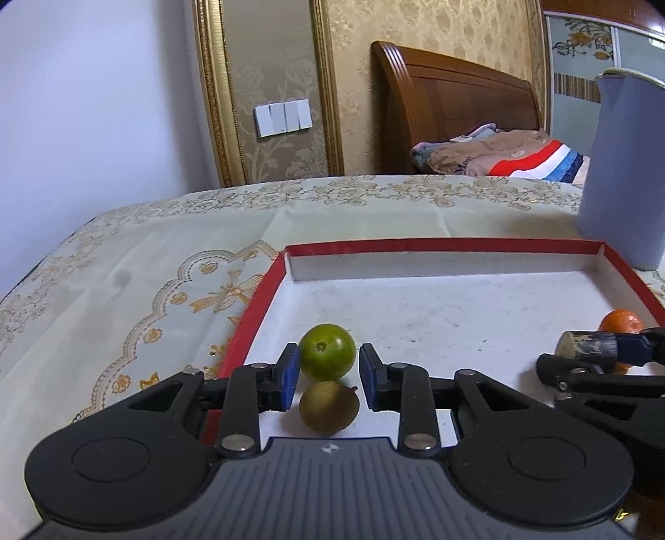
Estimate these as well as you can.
1. Is the spot at column 331, row 403 in front of the spot at column 425, row 77, as seen from the camera? Answer yes or no.
Yes
2. In this image, is the spot at column 483, row 327 over 8 cm away from the camera? Answer yes or no.
Yes
3. What's the depth to the spot at column 389, row 252 (centimeters)?
About 25.2 cm
4. How far away from the viewer does the spot at column 268, row 222 sit (centimeters)?
About 39.2 cm
5. I'd like to know the distance between the spot at column 389, row 252 and the spot at column 331, row 403. In centimeters, please.
About 14.9 cm
6. What's the depth to the spot at column 447, row 344 (centimeters)?
About 19.6 cm
7. How much distance separates the camera from the spot at column 94, row 342 (centimeters)?
About 22.3 cm
